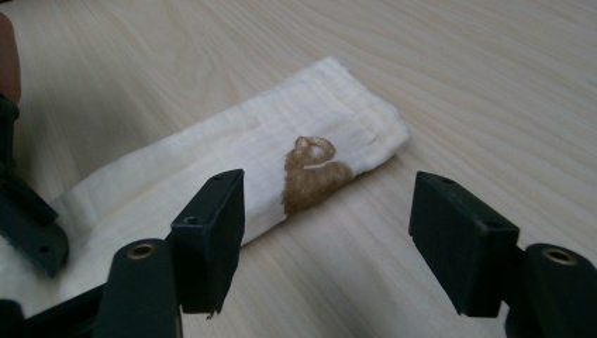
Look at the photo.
Operator: Range to point column 459, row 21?
a: 0.16 metres b: 0.23 metres
Robot: b: 0.23 metres
Operator: Range to point column 186, row 192?
a: 0.16 metres b: 0.08 metres
Robot: a: 0.16 metres
Operator: Range to point column 230, row 316?
a: 0.07 metres b: 0.13 metres
Robot: b: 0.13 metres
Operator: Range to point column 497, row 66?
a: 0.20 metres b: 0.31 metres
Robot: a: 0.20 metres
